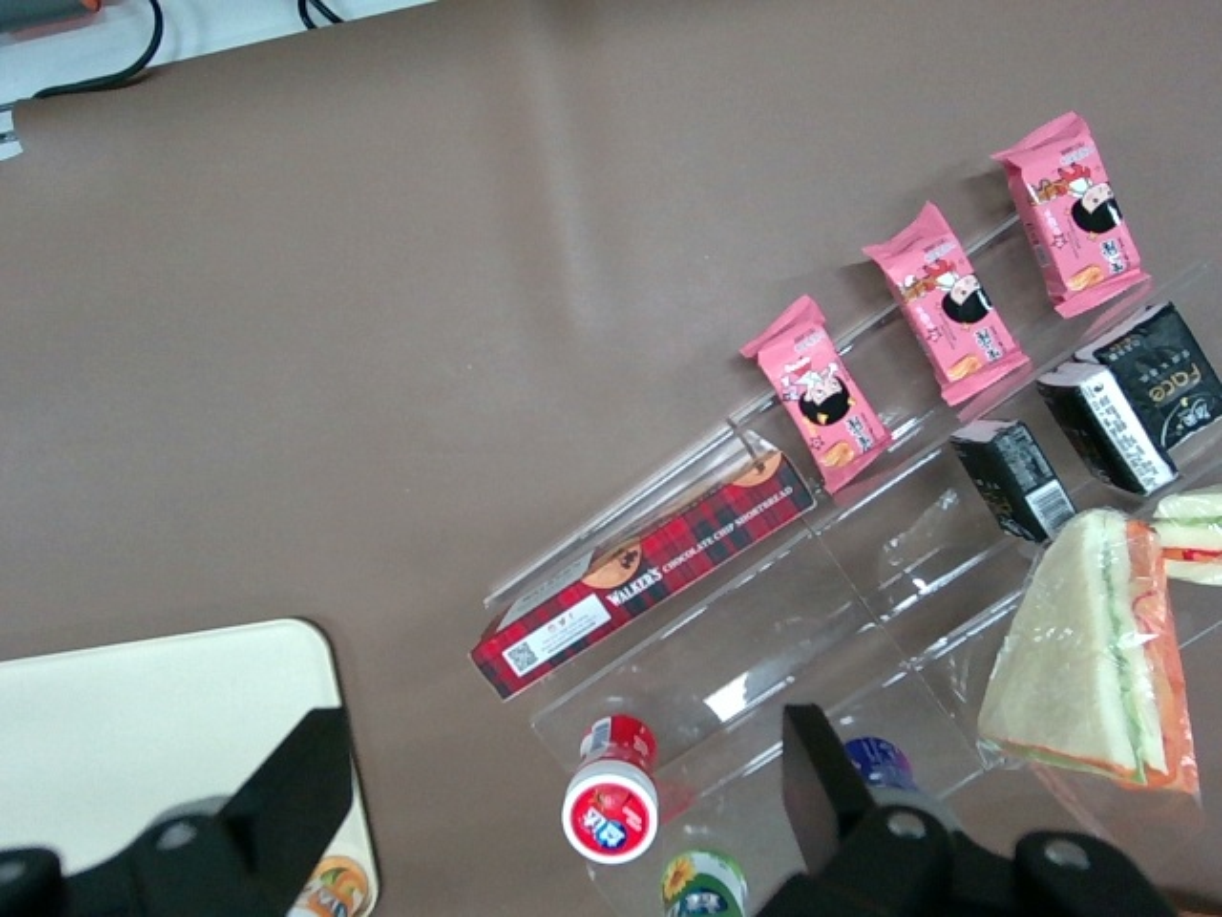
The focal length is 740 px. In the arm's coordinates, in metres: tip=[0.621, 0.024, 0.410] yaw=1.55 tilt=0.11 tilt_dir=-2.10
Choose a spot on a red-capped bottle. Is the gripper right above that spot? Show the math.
Red-capped bottle: at (611, 812)
Going straight down, the gripper lands at: (663, 489)
Error right in the picture ≈ -0.024 m
Error up in the picture ≈ -0.165 m
Picture right, in the arm's axes = (cos(yaw), sin(yaw)) = (cos(1.55), sin(1.55)) = (0.021, 1.000)
Picture up, in the arm's axes = (-sin(yaw), cos(yaw)) = (-1.000, 0.021)
Move = error right * picture right + error up * picture up = -0.024 * (0.021, 1.000) + (-0.165) * (-1.000, 0.021) = (0.164, -0.027) m
Goal = tip + move = (0.621, 0.024) + (0.164, -0.027) = (0.785, -0.003) m
Length of the move = sqrt(0.164^2 + (-0.027)^2) = 0.166 m
Lined up (within 0.02 m)? 0.166 >= 0.02, so no
